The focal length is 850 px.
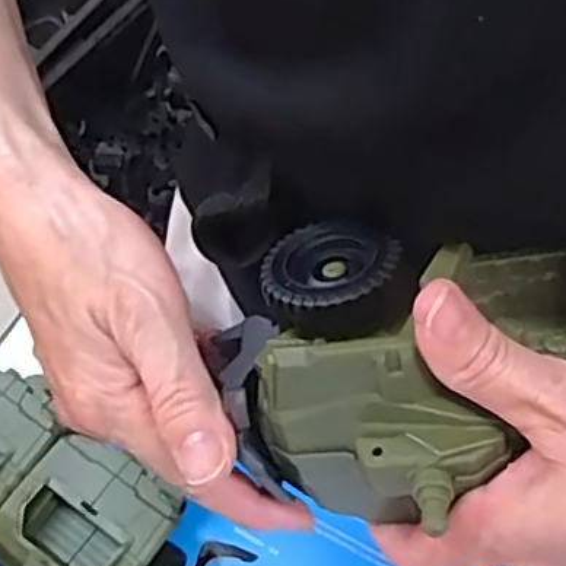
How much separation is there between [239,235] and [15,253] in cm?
10.3

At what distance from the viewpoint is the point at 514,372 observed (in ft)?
0.719

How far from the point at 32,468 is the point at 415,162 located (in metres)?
0.281

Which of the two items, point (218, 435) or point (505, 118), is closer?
point (505, 118)

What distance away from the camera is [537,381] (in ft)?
0.713

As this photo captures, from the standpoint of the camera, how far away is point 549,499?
0.212 meters

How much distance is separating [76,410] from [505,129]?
0.515 feet

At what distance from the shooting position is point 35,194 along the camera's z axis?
0.275 metres

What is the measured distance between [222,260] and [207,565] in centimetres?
18.6

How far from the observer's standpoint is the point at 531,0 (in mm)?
171

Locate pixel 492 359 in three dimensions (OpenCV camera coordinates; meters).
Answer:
(0.055, 0.021, 0.220)

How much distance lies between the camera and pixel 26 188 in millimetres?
276

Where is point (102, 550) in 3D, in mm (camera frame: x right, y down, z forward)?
(-90, 135, 421)

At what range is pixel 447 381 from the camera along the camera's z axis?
0.223 meters

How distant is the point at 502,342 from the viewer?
0.223 m

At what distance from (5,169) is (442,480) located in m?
0.167

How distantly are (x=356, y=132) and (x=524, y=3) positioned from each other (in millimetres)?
73

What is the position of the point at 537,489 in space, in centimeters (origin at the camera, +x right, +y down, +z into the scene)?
(6.7, 5.4, 21.6)

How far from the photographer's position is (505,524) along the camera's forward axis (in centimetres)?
22.0
